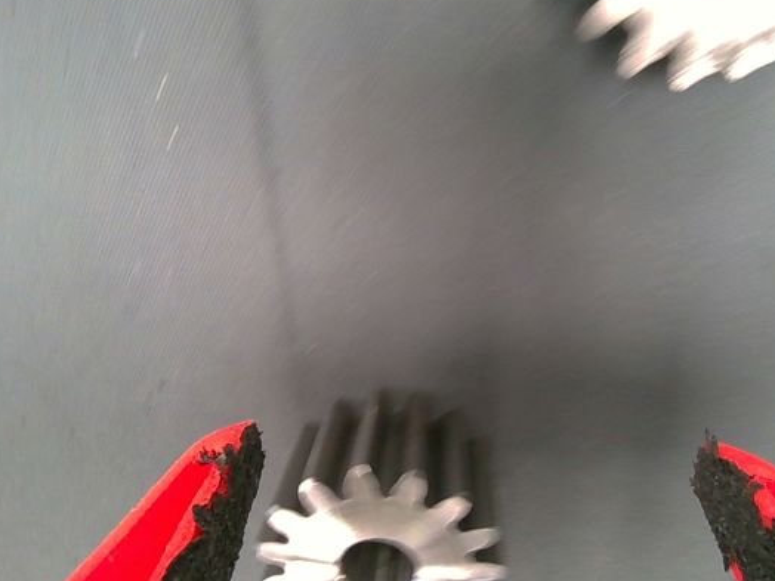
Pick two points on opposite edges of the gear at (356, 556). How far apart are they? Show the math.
True span ≈ 4.9 cm
Edges: (261, 544), (503, 575)
Span in pixels = √((503 - 261)² + (575 - 544)²) = 244 px
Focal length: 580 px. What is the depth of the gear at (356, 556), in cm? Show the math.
Depth = focal length · true span / span in pixels = 580 · 4.9 / 244 = 11.6 cm
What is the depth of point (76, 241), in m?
0.124
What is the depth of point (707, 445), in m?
0.095
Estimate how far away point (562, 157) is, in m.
0.111
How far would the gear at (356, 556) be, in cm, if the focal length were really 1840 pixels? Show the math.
Depth = focal length · true span / span in pixels = 1840 · 4.9 / 244 = 37.0 cm
